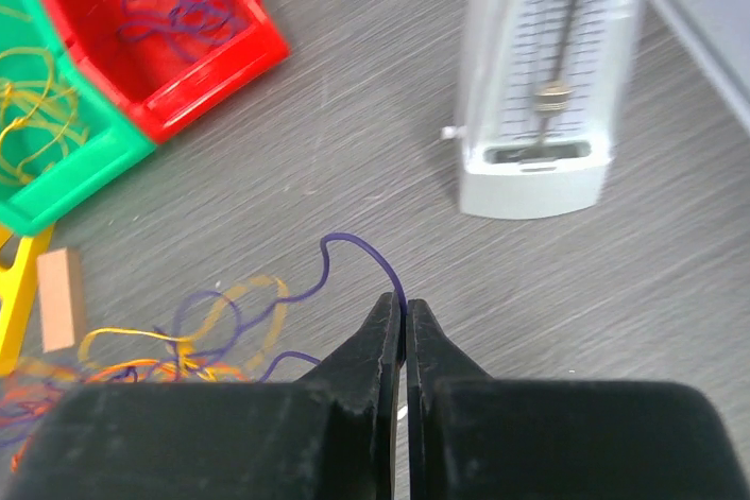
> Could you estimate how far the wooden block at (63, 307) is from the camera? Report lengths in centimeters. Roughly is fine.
34 cm
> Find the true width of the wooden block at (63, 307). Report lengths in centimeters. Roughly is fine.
3 cm
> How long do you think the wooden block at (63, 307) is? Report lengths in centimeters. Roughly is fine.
7 cm
